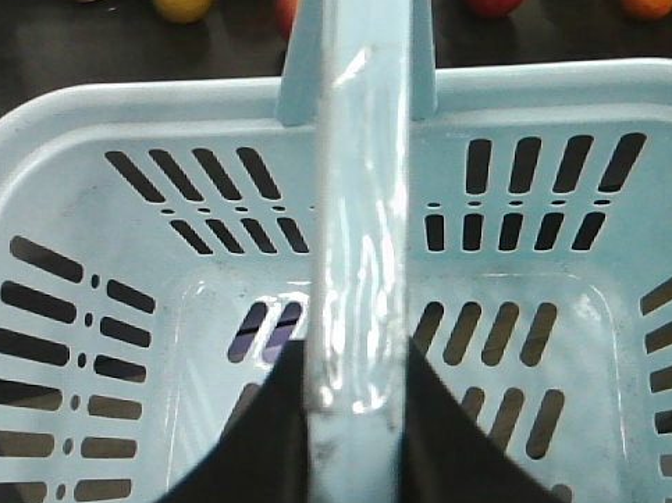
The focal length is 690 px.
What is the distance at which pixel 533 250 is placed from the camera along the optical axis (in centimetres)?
31.3

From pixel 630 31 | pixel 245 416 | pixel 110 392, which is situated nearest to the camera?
pixel 245 416

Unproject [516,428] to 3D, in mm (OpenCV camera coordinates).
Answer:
(80, 79, 311)

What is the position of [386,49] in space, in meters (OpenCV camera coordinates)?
(0.008, -0.033, 0.110)

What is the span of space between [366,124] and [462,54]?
2.748 ft

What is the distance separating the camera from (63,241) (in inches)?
10.33

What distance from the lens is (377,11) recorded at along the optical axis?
0.111 metres

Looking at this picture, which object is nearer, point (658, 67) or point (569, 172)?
point (658, 67)

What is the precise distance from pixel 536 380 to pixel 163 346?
0.571ft

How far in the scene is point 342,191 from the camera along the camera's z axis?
0.103m

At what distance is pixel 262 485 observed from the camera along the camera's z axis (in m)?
0.074

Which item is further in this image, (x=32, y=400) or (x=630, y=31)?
(x=630, y=31)

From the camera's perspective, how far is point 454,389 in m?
0.321

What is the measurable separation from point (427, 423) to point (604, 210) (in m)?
0.217

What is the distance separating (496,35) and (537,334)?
71.3 cm

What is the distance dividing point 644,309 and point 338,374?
9.87 inches

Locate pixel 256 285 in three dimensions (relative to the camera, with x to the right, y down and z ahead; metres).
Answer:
(-0.039, 0.017, 0.343)

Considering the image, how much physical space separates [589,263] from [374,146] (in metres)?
0.240

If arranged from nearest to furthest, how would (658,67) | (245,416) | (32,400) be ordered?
(245,416) < (658,67) < (32,400)

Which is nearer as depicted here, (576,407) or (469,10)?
(576,407)

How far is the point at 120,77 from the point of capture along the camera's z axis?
83.6 centimetres

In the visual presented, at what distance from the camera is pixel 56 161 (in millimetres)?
240

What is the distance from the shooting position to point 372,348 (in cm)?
9.5
